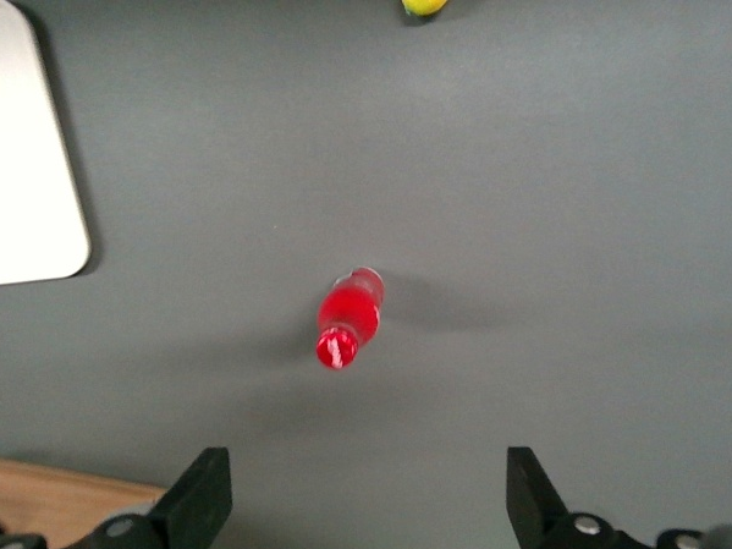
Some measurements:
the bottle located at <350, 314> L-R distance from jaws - left by 2.3 cm
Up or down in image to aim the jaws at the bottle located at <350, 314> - up
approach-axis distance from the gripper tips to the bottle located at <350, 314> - 20.1 cm
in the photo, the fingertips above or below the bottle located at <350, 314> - below
